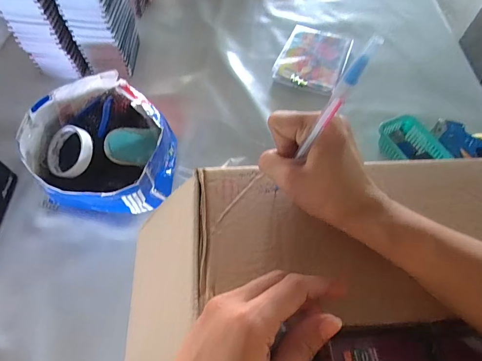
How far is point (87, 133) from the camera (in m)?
0.55
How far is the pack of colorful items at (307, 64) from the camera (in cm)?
84.1
